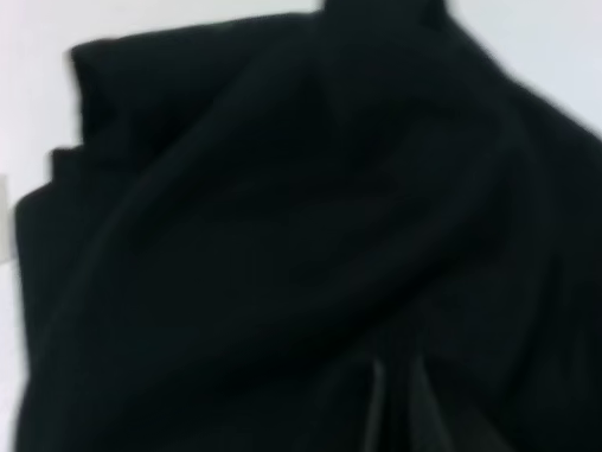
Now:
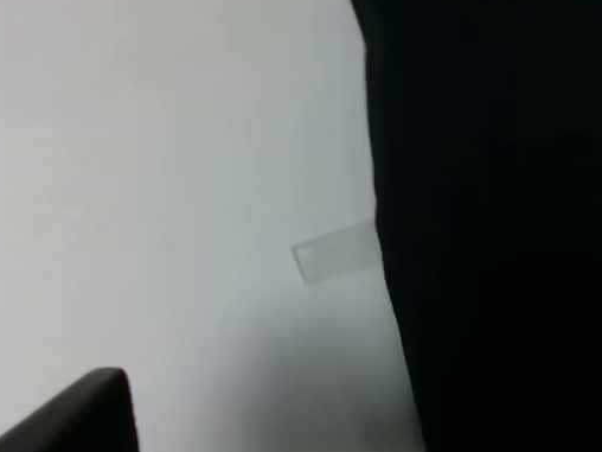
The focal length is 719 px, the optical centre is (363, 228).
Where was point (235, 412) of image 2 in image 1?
out of view
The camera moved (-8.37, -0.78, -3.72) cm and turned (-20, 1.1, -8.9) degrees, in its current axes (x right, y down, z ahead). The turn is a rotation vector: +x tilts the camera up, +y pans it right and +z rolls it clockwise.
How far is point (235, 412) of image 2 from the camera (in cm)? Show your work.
In image 1: out of view, so can't triangulate
Estimated depth ≈ 21.6 cm
